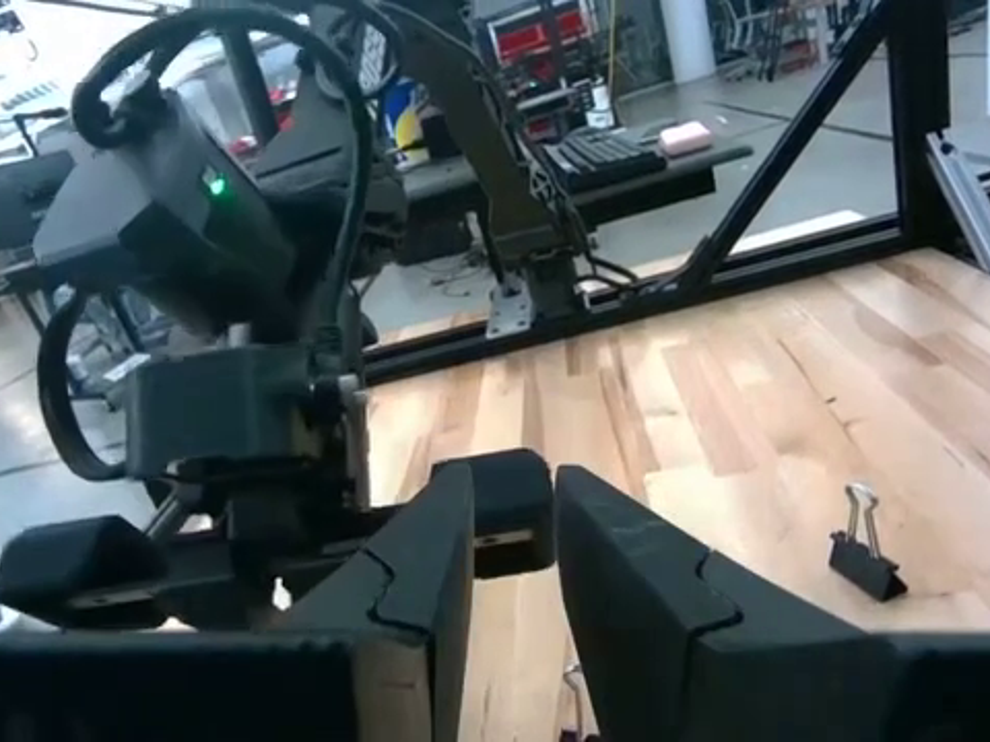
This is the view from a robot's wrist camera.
| end effector move to the binder clip at pixel (856,559) (L/R, U/D, F/B) (cm; use signs: + is right and down and forward) | [18.7, 13.9, 17.9] |
